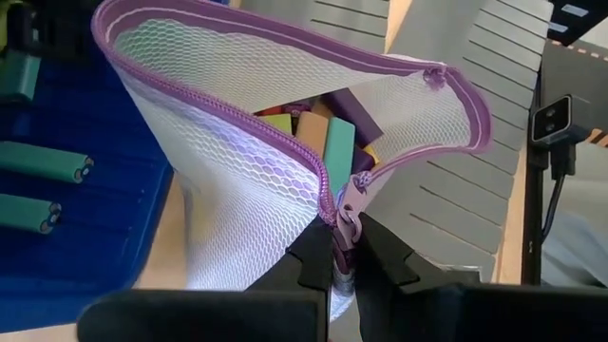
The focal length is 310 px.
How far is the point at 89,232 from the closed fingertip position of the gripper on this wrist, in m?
0.246

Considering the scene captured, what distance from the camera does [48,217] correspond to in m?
0.246

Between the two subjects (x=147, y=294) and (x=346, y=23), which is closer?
(x=147, y=294)

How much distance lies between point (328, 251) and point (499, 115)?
1.267 feet

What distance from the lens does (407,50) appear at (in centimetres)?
38.8

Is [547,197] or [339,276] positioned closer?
[339,276]

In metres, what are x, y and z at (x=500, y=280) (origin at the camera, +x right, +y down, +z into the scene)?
(0.192, 0.106, 0.302)

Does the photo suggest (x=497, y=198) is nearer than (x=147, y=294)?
No

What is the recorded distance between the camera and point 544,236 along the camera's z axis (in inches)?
12.82

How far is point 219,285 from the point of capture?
15.2 cm

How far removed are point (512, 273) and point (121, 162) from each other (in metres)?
0.394

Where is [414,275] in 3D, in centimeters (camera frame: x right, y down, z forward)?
(2.2, 2.1, 6.2)

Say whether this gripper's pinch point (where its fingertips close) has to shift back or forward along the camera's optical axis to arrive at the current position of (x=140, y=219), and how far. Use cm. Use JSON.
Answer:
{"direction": "forward", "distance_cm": 15.7}

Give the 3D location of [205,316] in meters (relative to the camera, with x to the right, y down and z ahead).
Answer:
(-0.012, 0.016, 0.035)

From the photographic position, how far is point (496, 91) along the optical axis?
383mm

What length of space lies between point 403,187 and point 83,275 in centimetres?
30.2

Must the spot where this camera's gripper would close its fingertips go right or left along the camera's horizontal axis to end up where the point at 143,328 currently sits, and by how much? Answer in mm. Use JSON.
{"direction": "left", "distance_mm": 29}

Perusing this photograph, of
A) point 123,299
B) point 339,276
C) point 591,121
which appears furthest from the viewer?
point 591,121

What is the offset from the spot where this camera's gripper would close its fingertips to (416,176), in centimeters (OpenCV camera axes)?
(10.8, -1.6, 22.0)

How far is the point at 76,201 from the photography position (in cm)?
26.5

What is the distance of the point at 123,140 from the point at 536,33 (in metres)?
0.541

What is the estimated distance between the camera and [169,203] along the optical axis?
0.948 feet

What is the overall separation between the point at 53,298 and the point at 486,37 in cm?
55.4

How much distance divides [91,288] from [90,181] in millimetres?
91

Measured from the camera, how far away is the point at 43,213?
0.246 m

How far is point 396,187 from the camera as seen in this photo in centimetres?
32.3

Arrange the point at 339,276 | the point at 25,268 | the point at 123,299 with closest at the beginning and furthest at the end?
the point at 123,299, the point at 339,276, the point at 25,268
